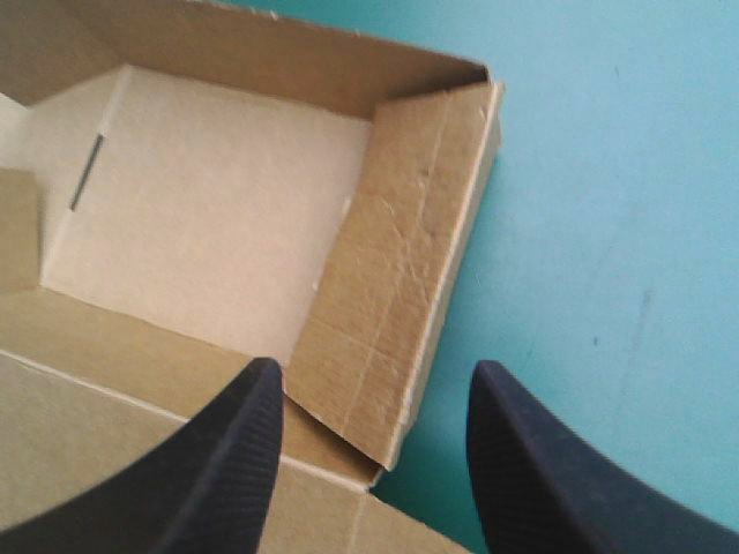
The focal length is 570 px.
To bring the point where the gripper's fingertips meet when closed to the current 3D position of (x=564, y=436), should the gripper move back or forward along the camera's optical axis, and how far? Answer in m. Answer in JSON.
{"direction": "back", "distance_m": 0.033}

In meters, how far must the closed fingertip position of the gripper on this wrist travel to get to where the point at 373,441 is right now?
0.13

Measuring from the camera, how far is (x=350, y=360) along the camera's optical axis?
0.922 feet

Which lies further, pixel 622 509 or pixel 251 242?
pixel 251 242

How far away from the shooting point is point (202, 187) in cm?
38.6

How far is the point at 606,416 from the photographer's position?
31.9cm

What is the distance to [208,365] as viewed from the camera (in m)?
0.32

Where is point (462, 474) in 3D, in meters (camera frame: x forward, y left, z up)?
(0.329, -0.054, -0.129)

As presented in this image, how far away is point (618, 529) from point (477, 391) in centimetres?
4.6

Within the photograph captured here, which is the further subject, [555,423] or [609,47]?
[609,47]

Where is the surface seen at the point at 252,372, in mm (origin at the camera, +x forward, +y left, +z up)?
(109, 22, -23)

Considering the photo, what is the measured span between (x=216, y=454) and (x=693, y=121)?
350 millimetres

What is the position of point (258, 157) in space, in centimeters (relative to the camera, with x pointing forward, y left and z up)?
(38.2, 7.4, 6.2)

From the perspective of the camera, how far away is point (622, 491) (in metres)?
0.07

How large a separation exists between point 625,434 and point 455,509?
10.3cm

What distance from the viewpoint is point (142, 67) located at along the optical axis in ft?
1.34

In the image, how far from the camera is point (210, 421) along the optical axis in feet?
0.30

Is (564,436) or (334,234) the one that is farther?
(334,234)

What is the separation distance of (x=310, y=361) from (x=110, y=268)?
169mm

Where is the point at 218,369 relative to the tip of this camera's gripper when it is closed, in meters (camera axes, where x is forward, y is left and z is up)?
(0.190, 0.083, -0.033)

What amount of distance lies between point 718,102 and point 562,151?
0.301ft

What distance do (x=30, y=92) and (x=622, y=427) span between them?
1.437ft

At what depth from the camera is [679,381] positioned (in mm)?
315

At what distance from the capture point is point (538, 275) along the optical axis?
0.34 meters

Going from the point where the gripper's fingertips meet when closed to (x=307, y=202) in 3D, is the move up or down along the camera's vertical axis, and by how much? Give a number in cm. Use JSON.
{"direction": "up", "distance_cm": 6.3}
